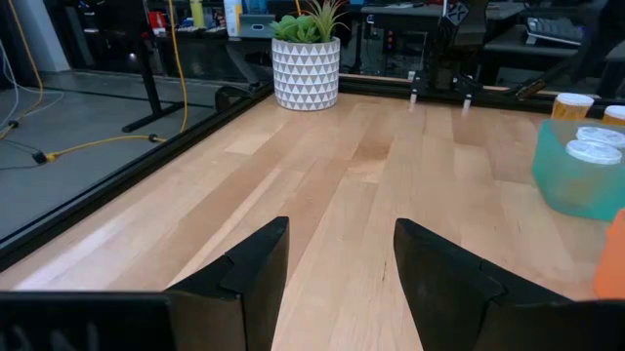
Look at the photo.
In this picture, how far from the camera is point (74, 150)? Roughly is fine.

2151 millimeters

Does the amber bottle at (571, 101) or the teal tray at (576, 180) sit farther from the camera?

the amber bottle

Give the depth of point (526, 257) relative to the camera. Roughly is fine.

292 millimeters

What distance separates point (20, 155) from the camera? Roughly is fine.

2072 millimeters

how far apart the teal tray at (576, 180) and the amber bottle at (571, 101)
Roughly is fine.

251 millimeters

